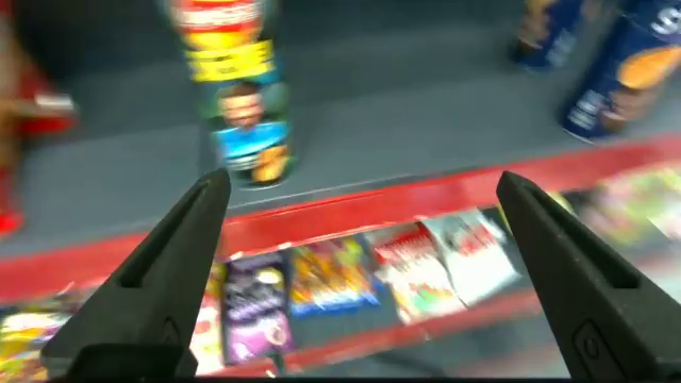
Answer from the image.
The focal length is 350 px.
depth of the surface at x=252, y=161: 284 mm
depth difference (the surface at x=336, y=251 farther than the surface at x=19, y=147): 325 mm
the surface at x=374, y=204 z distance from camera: 313 mm
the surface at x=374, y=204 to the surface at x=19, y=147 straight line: 374 mm
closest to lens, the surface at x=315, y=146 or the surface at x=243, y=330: The surface at x=315, y=146
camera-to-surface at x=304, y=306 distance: 623 mm
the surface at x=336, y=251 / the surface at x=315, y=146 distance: 372 mm
